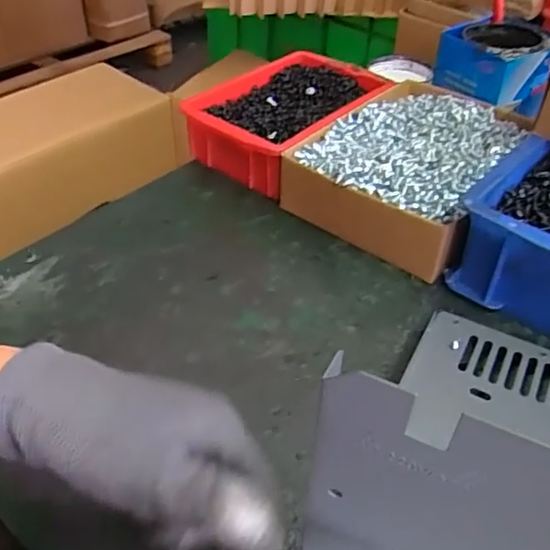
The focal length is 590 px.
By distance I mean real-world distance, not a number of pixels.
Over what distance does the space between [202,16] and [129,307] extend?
247.6cm

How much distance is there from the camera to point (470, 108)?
1.851 ft

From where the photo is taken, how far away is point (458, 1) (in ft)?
2.445

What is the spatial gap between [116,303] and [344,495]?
0.972ft

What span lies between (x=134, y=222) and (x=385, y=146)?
23.6 cm

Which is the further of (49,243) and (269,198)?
(269,198)

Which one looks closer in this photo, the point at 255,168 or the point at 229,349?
the point at 229,349

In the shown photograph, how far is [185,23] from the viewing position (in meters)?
2.633

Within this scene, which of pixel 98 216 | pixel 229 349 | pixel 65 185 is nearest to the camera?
pixel 229 349

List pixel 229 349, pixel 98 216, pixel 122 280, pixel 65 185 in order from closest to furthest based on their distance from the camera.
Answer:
pixel 229 349 < pixel 122 280 < pixel 98 216 < pixel 65 185

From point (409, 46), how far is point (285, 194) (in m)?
0.421

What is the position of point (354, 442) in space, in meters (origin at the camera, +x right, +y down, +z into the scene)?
(0.022, 0.047, 0.166)

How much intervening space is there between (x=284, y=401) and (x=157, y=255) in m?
0.177

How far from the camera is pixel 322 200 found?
0.502m

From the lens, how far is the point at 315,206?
1.681ft

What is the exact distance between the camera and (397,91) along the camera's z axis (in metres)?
0.599

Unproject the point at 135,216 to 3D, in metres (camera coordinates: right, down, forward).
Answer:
(-0.124, -0.052, 0.525)

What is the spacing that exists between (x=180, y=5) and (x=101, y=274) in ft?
7.828

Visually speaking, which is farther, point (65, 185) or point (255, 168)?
point (65, 185)

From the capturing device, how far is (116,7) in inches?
91.49

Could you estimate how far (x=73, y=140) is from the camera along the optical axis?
86.2cm

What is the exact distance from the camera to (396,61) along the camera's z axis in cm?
77.2

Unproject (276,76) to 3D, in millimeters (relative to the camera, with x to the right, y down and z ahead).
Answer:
(1, -214, 635)
